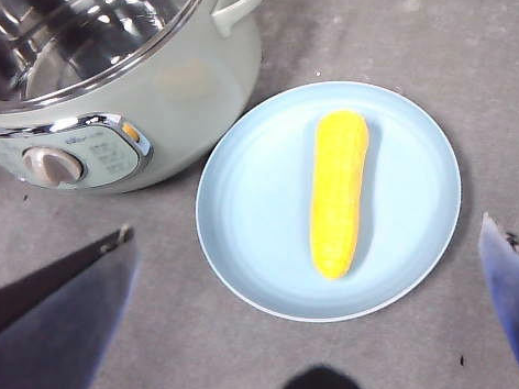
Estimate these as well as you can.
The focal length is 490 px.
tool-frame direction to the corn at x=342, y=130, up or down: down
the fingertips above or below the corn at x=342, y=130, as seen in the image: below
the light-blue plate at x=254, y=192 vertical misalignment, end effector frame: down: 11.0 centimeters
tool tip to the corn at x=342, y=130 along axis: 23.9 centimeters
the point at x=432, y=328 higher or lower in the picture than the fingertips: lower
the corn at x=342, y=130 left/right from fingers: right: 2.3 centimeters
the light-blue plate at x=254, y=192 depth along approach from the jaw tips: 24.6 centimeters
